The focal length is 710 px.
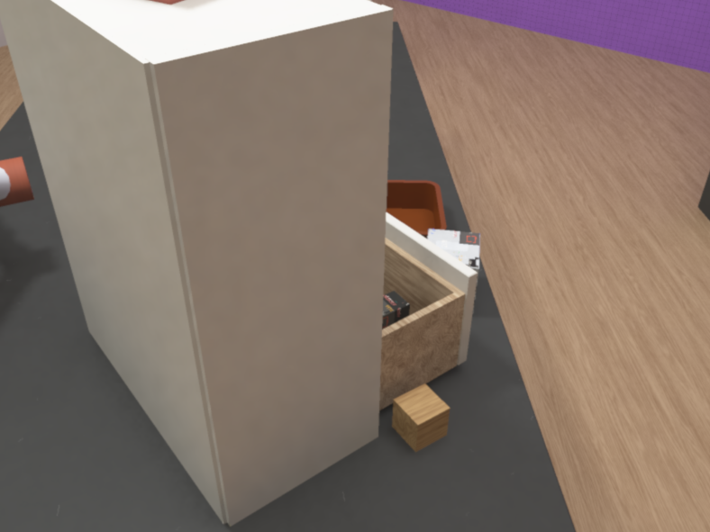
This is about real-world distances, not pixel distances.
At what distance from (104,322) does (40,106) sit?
0.758 feet

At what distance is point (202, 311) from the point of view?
48.5 centimetres

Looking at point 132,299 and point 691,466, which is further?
point 691,466

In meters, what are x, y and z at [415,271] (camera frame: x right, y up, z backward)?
(0.065, -0.006, -0.758)

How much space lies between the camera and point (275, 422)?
1.948ft

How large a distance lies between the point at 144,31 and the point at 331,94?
0.120m

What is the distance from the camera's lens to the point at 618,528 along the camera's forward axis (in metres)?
1.309

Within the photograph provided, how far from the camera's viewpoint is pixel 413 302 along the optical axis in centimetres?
78.3

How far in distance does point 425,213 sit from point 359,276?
486mm

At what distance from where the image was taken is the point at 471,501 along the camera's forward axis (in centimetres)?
64.7

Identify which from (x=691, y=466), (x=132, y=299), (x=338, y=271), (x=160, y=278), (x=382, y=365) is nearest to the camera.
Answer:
(x=160, y=278)

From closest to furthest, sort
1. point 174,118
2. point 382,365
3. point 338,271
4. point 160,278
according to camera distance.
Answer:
point 174,118, point 160,278, point 338,271, point 382,365

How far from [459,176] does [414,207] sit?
53.92 inches

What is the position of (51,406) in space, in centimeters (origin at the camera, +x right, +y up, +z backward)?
(-31.3, -14.5, -73.8)

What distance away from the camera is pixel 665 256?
201.2cm

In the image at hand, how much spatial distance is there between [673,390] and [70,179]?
4.617ft

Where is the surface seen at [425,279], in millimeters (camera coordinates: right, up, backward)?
(74, -14, -748)

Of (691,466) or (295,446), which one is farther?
(691,466)

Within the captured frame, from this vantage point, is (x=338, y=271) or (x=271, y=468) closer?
(x=338, y=271)

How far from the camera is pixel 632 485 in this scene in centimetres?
138.5

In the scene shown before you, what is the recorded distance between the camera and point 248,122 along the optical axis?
43.5 cm

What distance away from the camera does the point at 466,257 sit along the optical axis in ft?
2.725

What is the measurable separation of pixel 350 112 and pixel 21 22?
0.946 feet
